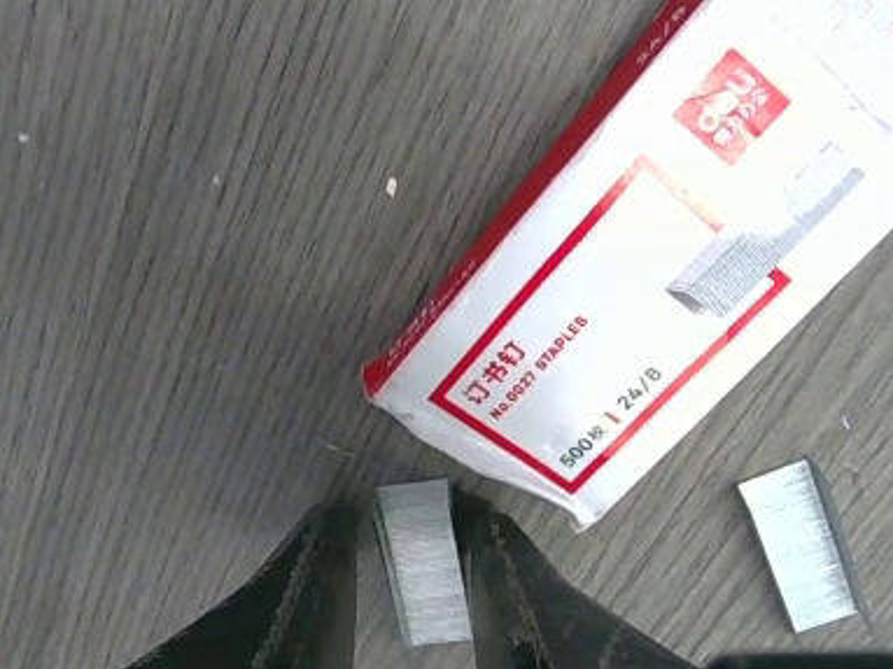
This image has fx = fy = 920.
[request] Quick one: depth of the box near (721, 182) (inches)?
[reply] ~4.4 in.
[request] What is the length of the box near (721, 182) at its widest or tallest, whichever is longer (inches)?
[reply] ~2.6 in.
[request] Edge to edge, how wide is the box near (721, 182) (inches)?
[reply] ~1.6 in.
